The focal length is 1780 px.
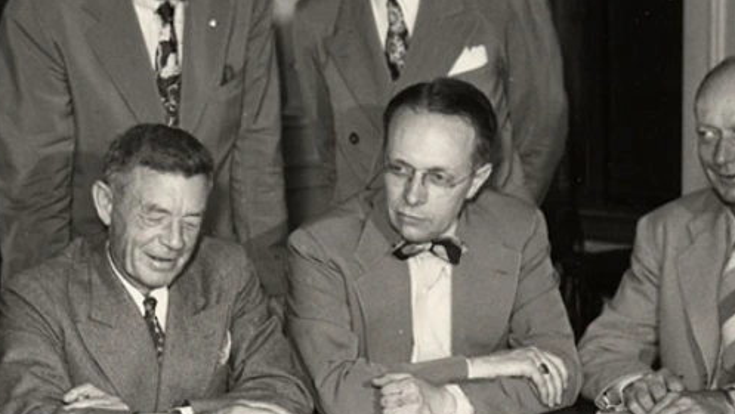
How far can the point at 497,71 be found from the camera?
14.4ft

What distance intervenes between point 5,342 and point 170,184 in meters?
0.44

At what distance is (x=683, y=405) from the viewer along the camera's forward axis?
9.94 feet

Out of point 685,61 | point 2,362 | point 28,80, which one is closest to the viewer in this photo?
point 2,362

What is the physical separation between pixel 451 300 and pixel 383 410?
45cm

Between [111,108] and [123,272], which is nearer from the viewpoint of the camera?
[123,272]

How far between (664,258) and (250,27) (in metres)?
1.12

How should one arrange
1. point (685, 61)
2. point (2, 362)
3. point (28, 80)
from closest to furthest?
point (2, 362) < point (28, 80) < point (685, 61)

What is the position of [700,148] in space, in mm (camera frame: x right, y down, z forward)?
(666, -116, 3687)

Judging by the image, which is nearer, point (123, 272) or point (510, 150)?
point (123, 272)

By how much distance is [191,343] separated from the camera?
3.37 metres

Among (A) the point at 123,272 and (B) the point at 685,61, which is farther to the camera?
(B) the point at 685,61

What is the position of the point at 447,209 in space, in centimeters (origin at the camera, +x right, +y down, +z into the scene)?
(16, 0, 355)

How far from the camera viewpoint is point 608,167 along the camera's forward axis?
579 cm

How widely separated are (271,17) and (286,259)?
688 mm

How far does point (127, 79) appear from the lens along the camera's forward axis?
13.3 ft

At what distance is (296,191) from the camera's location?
20.7ft

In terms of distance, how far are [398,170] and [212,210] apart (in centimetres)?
91

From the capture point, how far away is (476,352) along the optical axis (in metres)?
3.67

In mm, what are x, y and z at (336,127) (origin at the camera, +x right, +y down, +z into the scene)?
(-78, -195, 4437)

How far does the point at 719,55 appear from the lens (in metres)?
4.88

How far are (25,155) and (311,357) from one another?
90 cm

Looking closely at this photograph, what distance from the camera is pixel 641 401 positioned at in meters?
3.22
